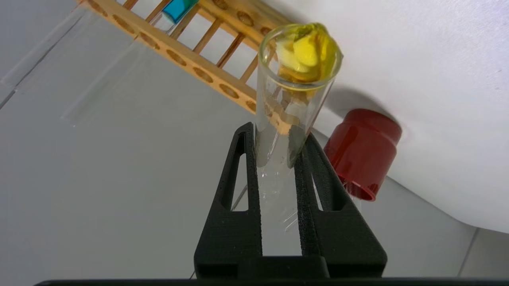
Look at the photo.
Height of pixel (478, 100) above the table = 0.0 centimeters
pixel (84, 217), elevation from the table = 33.0 centimeters
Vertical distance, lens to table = 15.7 centimeters
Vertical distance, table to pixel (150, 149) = 18.4 centimeters
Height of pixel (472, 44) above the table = 0.0 centimeters
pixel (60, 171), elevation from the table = 28.8 centimeters
